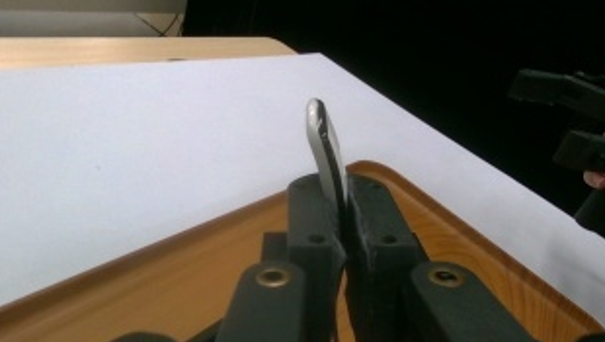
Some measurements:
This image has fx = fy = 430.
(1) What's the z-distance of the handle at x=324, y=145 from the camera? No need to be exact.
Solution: Close to 8 centimetres.
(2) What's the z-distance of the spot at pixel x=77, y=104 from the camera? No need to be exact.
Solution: Close to 35 centimetres.
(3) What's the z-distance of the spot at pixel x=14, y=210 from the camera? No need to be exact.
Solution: Close to 25 centimetres.
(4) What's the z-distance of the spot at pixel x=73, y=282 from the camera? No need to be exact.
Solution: Close to 21 centimetres.
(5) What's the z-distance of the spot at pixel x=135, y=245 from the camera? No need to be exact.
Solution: Close to 26 centimetres.
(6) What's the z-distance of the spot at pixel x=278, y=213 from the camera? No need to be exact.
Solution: Close to 33 centimetres.
